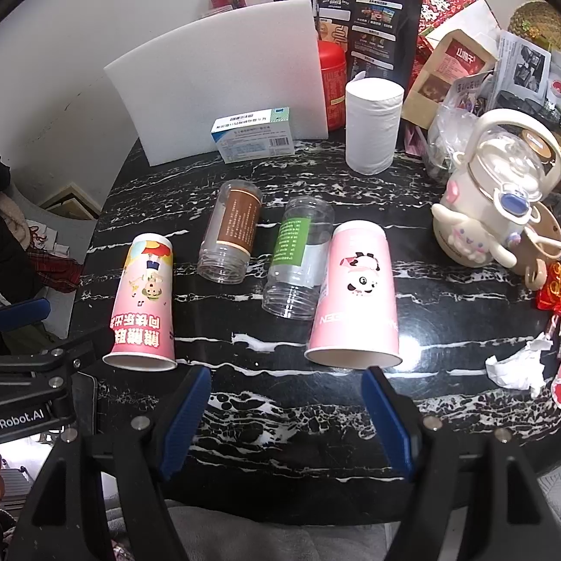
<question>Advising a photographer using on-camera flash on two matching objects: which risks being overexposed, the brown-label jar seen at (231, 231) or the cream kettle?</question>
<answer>the cream kettle</answer>
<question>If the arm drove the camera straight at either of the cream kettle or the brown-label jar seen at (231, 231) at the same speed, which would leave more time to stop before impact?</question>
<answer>the brown-label jar</answer>
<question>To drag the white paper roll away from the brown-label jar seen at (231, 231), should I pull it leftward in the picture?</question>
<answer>no</answer>
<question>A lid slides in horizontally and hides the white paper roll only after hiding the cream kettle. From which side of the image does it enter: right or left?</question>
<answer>right</answer>
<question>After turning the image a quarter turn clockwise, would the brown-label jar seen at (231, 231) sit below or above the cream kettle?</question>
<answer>above</answer>
